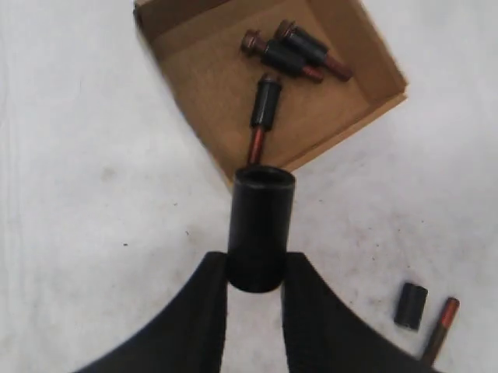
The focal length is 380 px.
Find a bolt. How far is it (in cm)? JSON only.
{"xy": [292, 35], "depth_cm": 31.6}
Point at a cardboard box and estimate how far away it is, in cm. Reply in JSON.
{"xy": [192, 35], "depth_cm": 32.9}
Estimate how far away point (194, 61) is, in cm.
32.4
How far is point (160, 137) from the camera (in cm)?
30.2
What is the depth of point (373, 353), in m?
0.067
